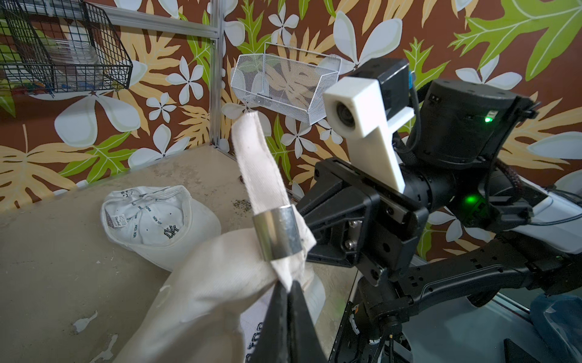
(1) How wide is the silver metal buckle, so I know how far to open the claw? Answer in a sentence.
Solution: A gripper closing on the silver metal buckle needs an opening of about 1.8 cm.
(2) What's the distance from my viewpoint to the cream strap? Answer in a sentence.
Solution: Measured from the camera, the cream strap is 8.9 cm away.
